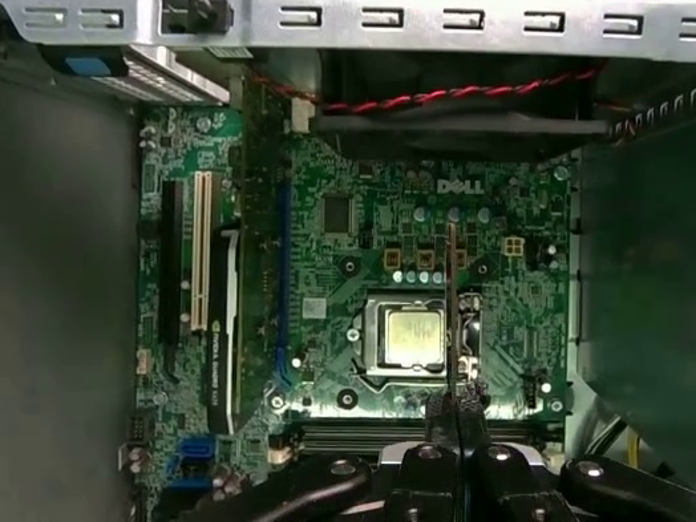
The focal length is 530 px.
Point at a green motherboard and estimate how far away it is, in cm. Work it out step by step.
Location: (294, 257)
Opposite edges: (140, 302), (566, 311)
Apparent size = √((566 - 140)² + (311 - 302)²) = 426 px
True size ≈ 24.2 cm
Depth = focal length × true size / apparent size = 530 × 24.2 / 426 = 30.1 cm
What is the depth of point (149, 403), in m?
0.295
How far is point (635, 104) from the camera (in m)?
0.229
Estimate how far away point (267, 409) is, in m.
0.297
